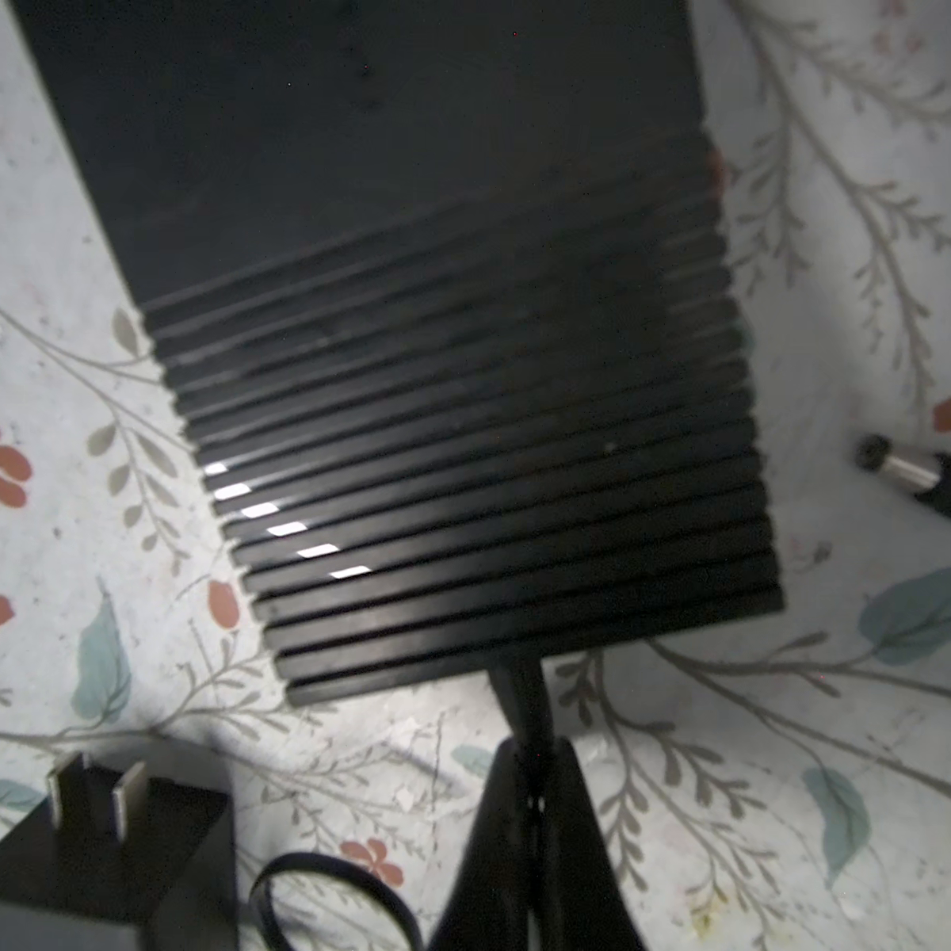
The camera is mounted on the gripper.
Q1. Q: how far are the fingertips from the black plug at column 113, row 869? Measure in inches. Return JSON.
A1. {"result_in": 3.1}

